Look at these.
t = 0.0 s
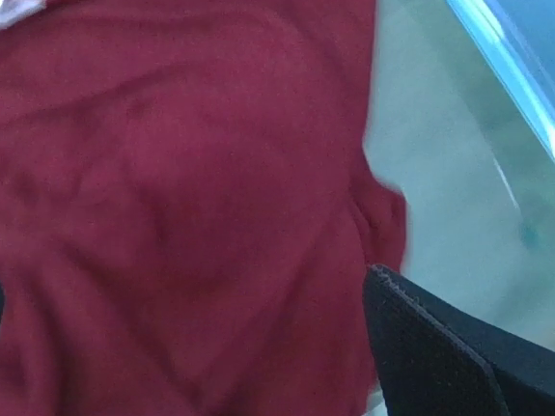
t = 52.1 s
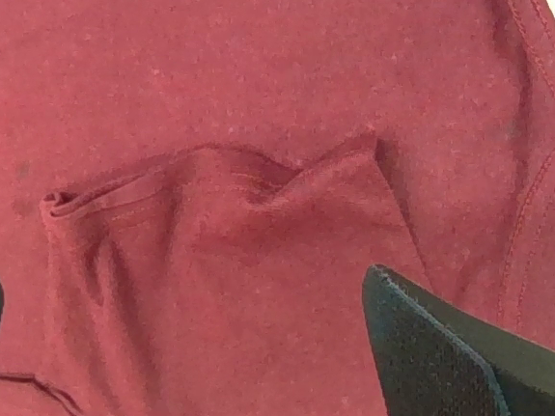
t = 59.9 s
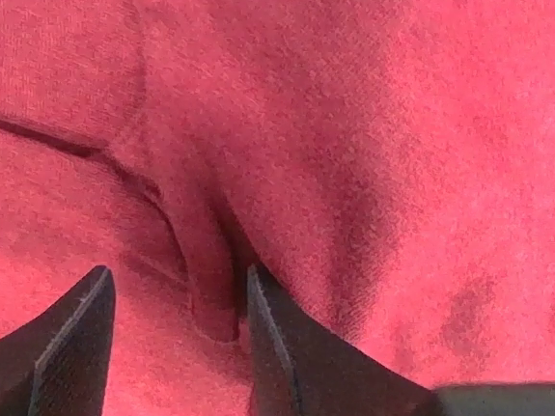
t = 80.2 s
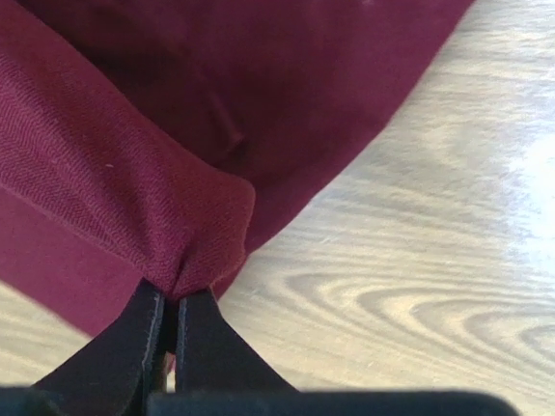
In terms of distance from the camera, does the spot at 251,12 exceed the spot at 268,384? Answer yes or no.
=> yes
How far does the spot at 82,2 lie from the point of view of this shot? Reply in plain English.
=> 24.2 centimeters or so.
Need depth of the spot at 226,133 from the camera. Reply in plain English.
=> 24.1 centimeters or so.
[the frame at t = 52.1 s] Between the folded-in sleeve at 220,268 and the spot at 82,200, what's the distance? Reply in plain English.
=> They're about 7.0 centimeters apart.
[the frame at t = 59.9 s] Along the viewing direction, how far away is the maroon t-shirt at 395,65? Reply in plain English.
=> 13.0 centimeters or so.
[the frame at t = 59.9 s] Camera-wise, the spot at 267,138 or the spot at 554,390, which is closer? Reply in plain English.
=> Closer: the spot at 554,390
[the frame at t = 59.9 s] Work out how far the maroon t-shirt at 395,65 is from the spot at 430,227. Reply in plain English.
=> Best guess: 4.2 centimeters.
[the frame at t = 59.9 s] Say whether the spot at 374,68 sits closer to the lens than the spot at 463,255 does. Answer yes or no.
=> yes
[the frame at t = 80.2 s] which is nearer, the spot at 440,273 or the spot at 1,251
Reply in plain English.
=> Should be the spot at 440,273.
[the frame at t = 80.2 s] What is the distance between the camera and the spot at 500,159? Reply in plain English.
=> About 22.8 centimeters.
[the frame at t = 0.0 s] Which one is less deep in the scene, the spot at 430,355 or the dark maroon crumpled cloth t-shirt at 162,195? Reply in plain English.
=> That would be the spot at 430,355.
